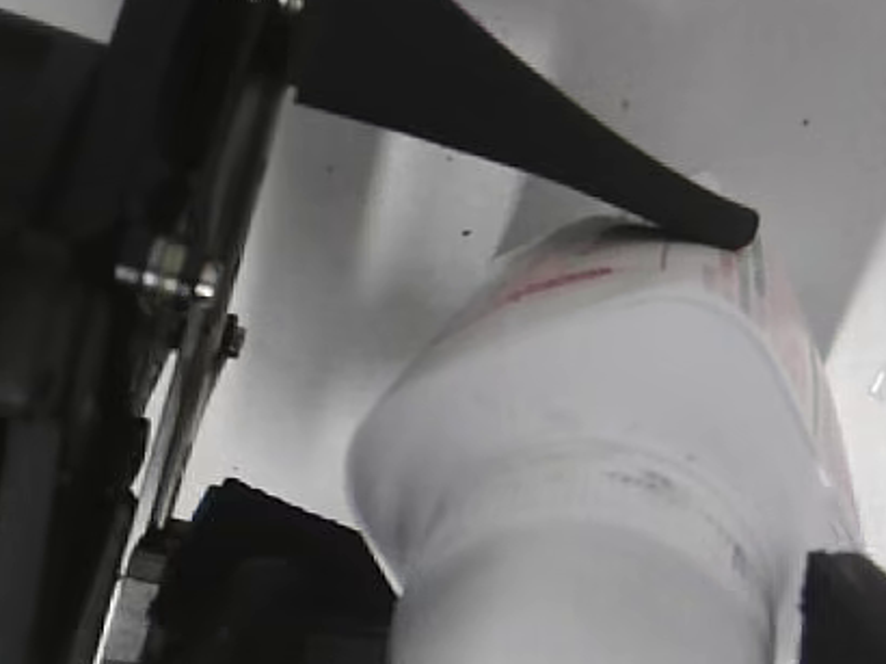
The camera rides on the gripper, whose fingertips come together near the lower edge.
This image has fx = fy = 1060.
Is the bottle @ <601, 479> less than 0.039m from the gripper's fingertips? yes
